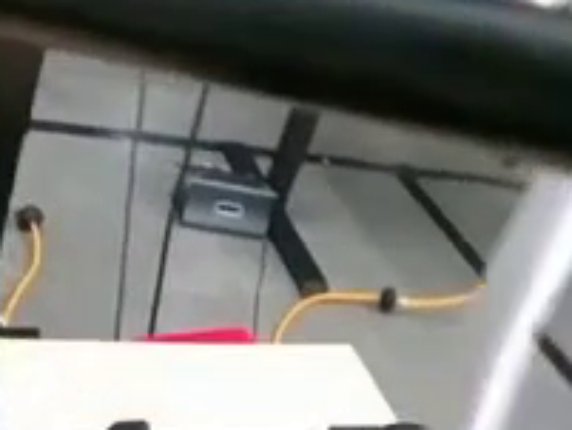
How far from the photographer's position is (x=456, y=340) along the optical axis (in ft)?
7.942

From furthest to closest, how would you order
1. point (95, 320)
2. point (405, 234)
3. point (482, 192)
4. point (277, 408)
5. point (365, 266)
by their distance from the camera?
1. point (482, 192)
2. point (405, 234)
3. point (365, 266)
4. point (95, 320)
5. point (277, 408)

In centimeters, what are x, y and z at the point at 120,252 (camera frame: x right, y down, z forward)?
(-41.2, 9.3, 226.6)

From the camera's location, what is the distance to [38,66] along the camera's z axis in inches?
31.14

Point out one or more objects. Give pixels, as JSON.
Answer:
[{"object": "white cord", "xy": [485, 428]}]

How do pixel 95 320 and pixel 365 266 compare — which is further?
pixel 365 266

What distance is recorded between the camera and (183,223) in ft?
8.078

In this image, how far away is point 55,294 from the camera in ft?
6.642

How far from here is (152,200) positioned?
251.2 centimetres

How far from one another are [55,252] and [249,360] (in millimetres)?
1524

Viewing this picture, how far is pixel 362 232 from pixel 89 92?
0.989 meters

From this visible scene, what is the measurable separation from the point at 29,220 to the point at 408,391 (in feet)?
3.254

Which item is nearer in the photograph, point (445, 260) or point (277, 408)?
point (277, 408)

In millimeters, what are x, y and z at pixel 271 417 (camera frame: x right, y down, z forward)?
(-11, 152, 682)

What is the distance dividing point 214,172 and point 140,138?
12.11 inches

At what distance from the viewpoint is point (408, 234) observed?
2856 millimetres

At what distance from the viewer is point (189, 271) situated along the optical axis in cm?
229.0

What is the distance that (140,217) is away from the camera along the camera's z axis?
2.426 m
